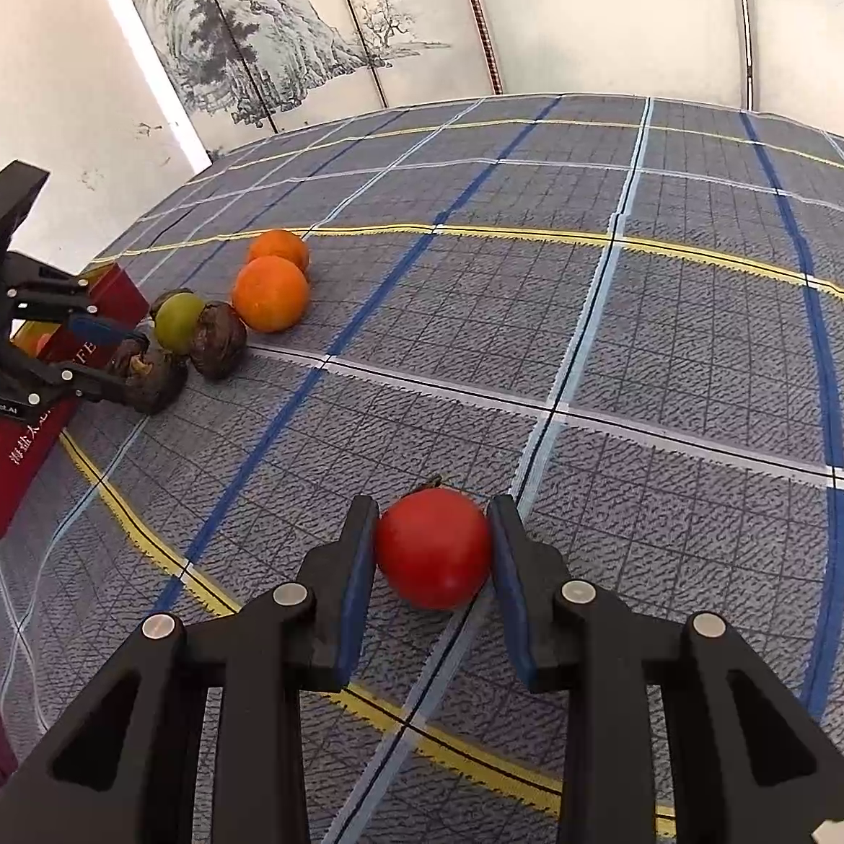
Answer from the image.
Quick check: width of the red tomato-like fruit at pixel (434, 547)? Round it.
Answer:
Approx. 3cm
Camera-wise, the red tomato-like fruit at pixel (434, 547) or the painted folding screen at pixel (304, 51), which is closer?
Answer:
The red tomato-like fruit
